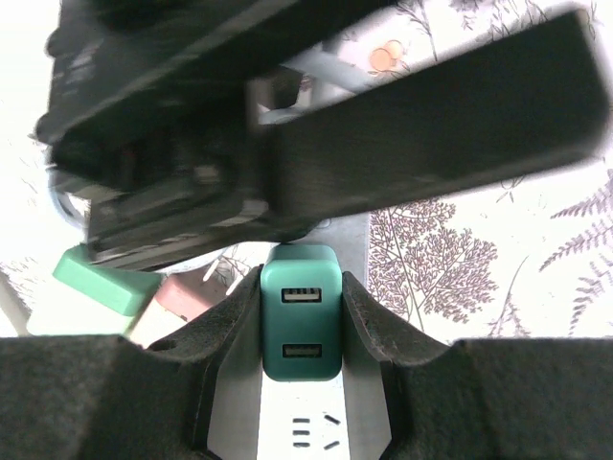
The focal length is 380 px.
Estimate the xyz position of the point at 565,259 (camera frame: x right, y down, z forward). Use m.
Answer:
(0.135, 0.016, 0.195)

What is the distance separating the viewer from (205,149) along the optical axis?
2.85 inches

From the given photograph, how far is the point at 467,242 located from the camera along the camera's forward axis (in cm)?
19.3

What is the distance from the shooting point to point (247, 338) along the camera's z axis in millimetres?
79

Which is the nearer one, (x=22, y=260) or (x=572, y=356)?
(x=572, y=356)

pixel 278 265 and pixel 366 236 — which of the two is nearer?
pixel 278 265

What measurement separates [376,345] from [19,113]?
199 mm

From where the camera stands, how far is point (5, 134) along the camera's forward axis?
180mm

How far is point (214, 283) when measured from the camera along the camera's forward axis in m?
0.190

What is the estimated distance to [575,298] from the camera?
0.199m

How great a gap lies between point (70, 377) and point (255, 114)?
0.051 m

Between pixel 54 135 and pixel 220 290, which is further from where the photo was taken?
pixel 220 290

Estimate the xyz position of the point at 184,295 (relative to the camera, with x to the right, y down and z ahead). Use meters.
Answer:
(-0.056, 0.030, 0.170)

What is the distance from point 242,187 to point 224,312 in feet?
0.147

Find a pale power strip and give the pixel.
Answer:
(299, 431)

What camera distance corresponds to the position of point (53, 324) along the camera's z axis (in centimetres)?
17.0

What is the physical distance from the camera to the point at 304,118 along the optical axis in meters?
0.069

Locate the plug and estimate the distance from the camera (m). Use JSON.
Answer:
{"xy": [300, 326], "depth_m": 0.117}

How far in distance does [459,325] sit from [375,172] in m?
0.169
